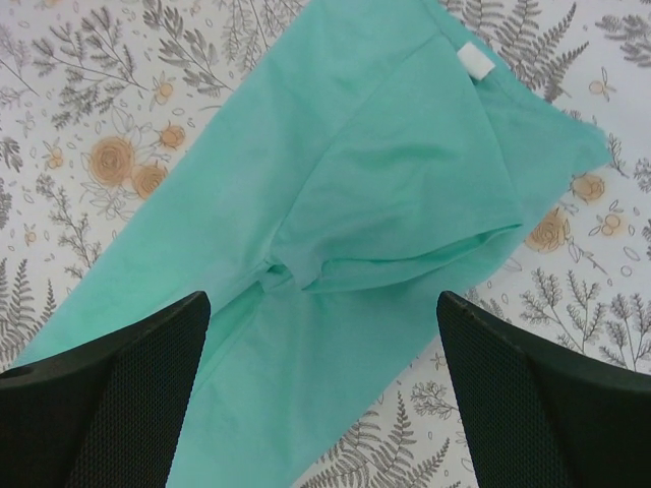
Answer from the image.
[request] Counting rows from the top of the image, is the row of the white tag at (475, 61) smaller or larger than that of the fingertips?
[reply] The row number is smaller for the white tag at (475, 61).
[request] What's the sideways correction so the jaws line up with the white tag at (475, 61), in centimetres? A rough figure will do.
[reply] Should be 10 cm right.
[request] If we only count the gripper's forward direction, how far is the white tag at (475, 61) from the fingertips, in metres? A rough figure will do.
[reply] The white tag at (475, 61) is 0.19 m ahead.
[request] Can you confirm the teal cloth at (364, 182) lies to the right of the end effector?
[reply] Yes.
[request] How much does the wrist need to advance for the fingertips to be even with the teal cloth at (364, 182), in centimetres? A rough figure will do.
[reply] Estimated 13 cm.
